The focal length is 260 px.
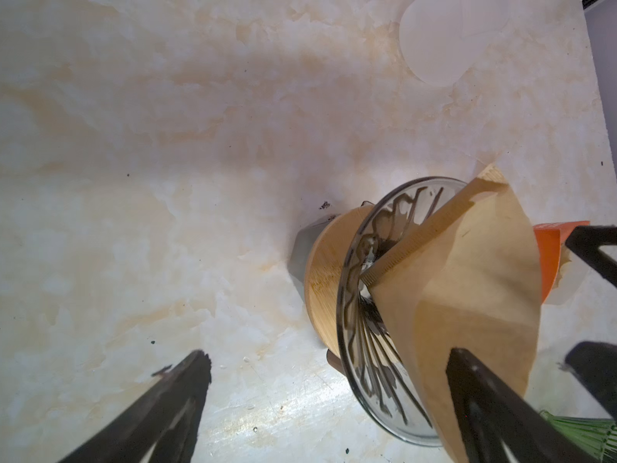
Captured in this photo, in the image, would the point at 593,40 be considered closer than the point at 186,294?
No

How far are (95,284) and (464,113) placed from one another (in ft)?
1.457

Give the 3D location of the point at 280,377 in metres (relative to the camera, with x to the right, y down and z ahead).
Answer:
(-0.026, 0.130, 0.255)

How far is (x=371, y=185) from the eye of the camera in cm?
29.1

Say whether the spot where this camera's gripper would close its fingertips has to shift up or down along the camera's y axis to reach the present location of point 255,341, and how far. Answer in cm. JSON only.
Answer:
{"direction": "down", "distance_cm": 4.9}

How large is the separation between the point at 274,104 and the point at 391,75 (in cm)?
15.5

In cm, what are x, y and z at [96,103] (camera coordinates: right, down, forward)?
(-17.6, -10.0, 22.5)

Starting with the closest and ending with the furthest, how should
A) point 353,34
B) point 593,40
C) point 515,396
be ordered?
1. point 515,396
2. point 353,34
3. point 593,40

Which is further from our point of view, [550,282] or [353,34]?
[353,34]

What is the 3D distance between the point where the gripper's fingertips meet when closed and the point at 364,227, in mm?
52

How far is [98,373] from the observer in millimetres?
219

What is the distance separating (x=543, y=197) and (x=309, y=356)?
0.410 meters

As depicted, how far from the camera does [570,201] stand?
38.7 centimetres

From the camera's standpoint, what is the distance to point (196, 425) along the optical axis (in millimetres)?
94

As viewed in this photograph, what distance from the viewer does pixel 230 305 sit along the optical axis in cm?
24.6

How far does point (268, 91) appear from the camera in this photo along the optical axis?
26.3cm

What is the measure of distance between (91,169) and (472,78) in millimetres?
455

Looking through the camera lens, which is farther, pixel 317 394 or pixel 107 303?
pixel 317 394

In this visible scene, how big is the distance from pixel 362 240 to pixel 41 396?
26.5 cm

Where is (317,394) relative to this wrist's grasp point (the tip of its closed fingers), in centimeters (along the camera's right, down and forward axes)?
(0.3, 10.5, 16.8)

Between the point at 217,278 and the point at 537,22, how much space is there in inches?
24.06

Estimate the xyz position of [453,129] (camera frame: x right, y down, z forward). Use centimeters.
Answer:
(19.6, -12.8, 32.8)

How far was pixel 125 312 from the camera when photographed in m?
0.225

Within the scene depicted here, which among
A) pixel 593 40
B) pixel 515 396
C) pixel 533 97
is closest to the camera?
pixel 515 396

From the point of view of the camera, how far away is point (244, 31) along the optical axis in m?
0.259

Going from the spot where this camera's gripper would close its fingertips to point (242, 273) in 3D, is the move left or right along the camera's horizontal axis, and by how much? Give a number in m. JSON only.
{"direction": "left", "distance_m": 0.067}

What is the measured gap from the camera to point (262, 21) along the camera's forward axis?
0.265 metres
